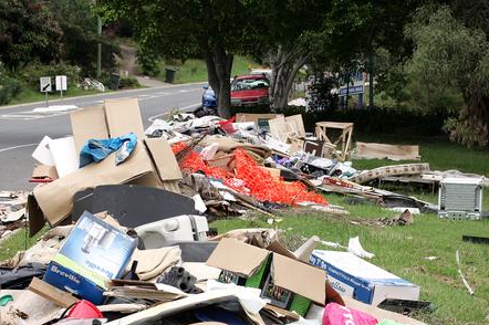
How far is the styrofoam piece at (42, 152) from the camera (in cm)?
1078.9
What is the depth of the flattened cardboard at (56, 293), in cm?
630.5
